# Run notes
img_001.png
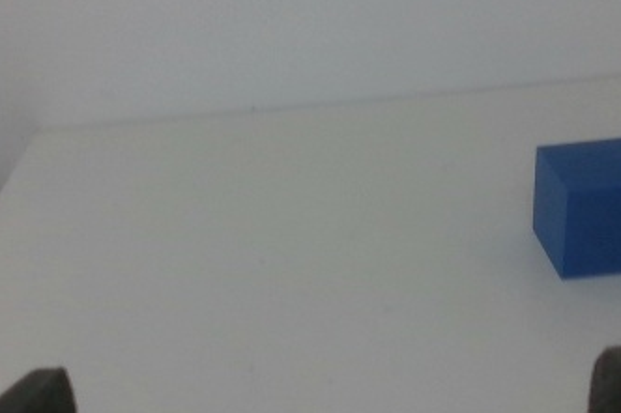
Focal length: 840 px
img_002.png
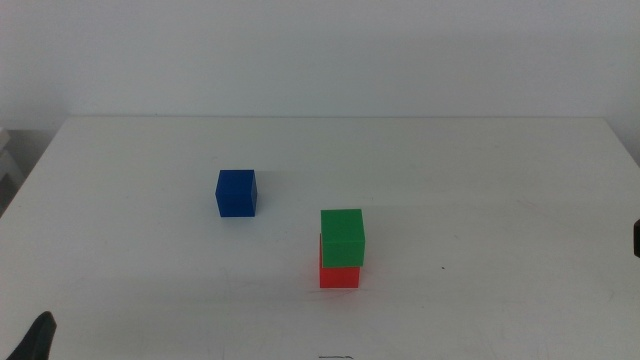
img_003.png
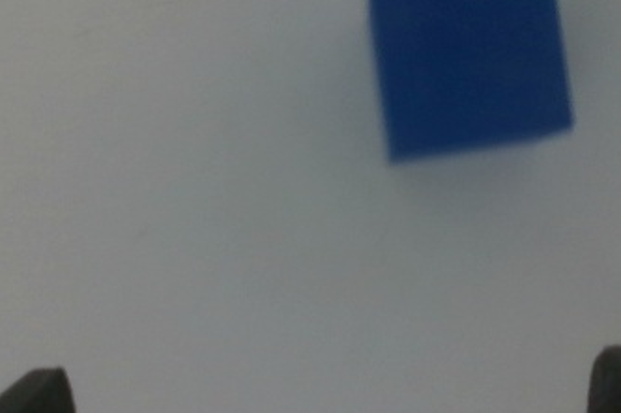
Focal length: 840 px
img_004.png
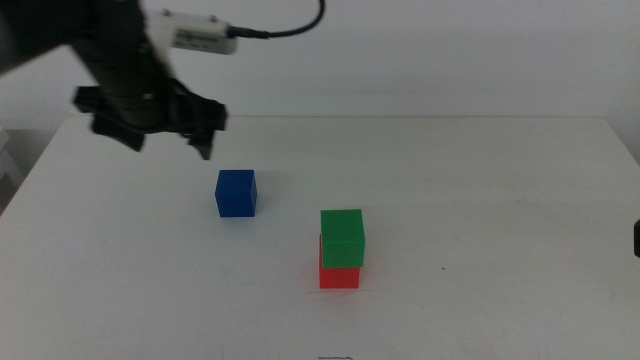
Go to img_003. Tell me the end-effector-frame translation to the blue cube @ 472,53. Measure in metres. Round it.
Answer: 0.04 m to the right, 0.03 m up and 0.12 m forward in the hand's frame.
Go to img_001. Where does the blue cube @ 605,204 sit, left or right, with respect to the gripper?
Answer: Right, judging by the image.
